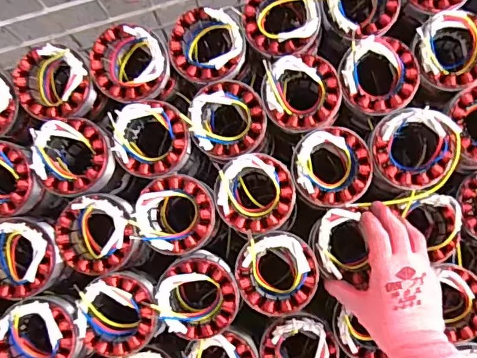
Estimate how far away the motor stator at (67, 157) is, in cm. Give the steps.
Edges: (30, 165), (115, 165)
Actual size ≈ 9.5 cm
Apparent size = 115 − 30 = 85 px
Focal length ≈ 470 px
Depth = focal length × actual size / apparent size = 470 × 9.5 / 85 = 52.5 cm
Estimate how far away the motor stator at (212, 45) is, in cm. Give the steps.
Edges: (204, 6), (204, 85)
Actual size ≈ 9.0 cm
Apparent size = 85 − 6 = 79 px
Depth = focal length × actual size / apparent size = 470 × 9.0 / 79 = 53.5 cm
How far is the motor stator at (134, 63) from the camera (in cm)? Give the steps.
Edges: (89, 63), (169, 63)
Actual size ≈ 9.2 cm
Apparent size = 169 − 89 = 80 px
Depth = focal length × actual size / apparent size = 470 × 9.2 / 80 = 54.0 cm
